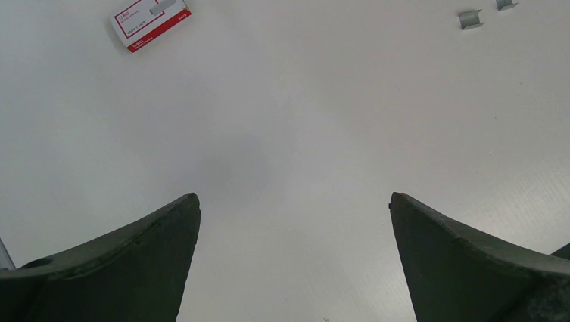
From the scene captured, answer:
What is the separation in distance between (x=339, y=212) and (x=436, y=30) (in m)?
0.185

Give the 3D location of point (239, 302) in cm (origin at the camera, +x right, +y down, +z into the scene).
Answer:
(-4.1, 12.8, 29.5)

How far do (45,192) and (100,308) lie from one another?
314mm

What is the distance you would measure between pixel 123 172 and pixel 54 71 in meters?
0.126

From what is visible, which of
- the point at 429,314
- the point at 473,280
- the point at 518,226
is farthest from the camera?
the point at 518,226

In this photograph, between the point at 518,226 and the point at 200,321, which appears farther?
the point at 200,321

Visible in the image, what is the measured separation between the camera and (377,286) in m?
0.280

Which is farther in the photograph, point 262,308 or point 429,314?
point 262,308

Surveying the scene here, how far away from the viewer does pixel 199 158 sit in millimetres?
308

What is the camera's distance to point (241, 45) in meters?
0.309

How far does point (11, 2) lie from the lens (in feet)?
1.122

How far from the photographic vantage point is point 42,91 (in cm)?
33.2

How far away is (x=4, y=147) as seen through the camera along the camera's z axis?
0.334m

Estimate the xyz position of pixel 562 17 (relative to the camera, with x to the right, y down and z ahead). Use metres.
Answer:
(0.243, -0.126, 0.273)

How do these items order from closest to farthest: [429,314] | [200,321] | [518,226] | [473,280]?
[473,280] → [429,314] → [518,226] → [200,321]

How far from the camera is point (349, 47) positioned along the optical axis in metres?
0.296

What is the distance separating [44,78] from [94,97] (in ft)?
0.188

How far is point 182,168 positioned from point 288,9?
178mm

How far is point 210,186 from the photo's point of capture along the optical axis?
30.5 centimetres

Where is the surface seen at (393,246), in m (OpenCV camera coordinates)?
(0.095, 0.075, 0.281)

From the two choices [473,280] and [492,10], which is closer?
[473,280]

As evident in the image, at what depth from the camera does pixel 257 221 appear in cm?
29.8

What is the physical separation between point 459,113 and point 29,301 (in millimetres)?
304
